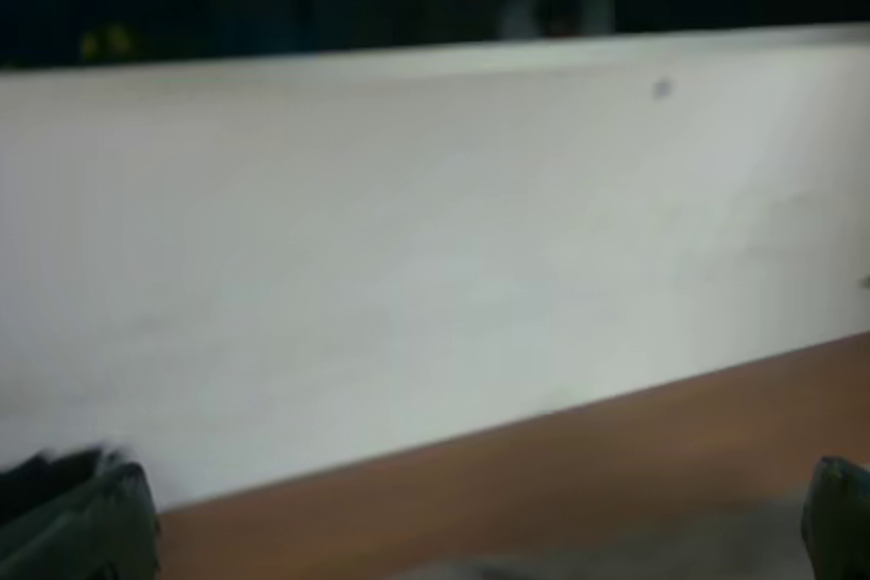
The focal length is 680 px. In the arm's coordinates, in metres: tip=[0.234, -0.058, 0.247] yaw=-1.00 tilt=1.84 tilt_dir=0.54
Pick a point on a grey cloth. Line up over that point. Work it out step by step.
Grey cloth: at (711, 570)
Where the gripper would land: below the image
Offset right in the image: about 0.135 m
Offset up in the image: about 0.320 m
Image right, in the arm's axes = (cos(yaw), sin(yaw)) = (cos(-1.00), sin(-1.00)) = (0.540, -0.841)
Image up, in the arm's axes = (-sin(yaw), cos(yaw)) = (0.841, 0.540)
Move = offset right * image right + offset up * image up = 0.135 * (0.540, -0.841) + 0.320 * (0.841, 0.540) = (0.342, 0.059) m
Goal = tip + move = (0.234, -0.058) + (0.342, 0.059) = (0.576, 0.001) m
Distance to move = sqrt(0.342^2 + 0.059^2) = 0.347 m
Lined up to begin with (within 0.02 m)? 0.347 >= 0.02, so no
